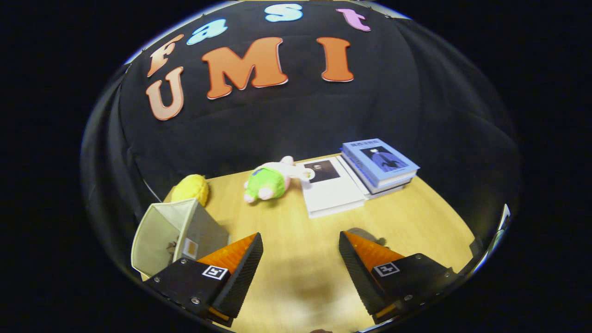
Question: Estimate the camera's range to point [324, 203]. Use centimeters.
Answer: About 39.6 centimeters

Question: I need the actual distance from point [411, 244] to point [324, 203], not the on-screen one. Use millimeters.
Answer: About 274 millimeters

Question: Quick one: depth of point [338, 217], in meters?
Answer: About 0.387 meters

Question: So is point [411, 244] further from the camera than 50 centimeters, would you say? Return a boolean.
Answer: False

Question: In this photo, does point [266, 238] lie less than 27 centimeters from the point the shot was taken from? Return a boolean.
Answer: False

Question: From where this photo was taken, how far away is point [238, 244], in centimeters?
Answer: About 11.1 centimeters

